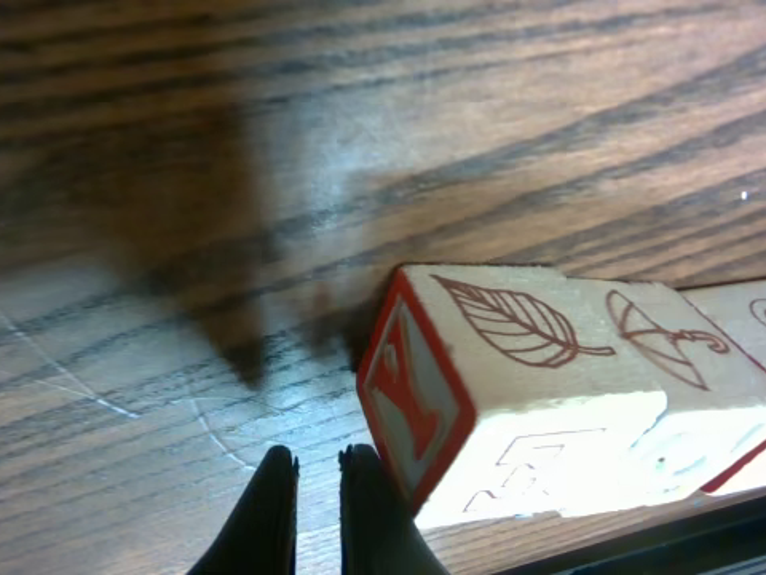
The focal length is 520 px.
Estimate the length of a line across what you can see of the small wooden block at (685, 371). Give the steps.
Real size ~ 3.6 cm
Edges: (678, 498), (689, 304)
Size in the image = sqrt((689 - 678)**2 + (498 - 304)**2) = 194 px
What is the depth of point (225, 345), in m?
0.087
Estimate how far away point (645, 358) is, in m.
0.083
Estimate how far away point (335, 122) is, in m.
0.065
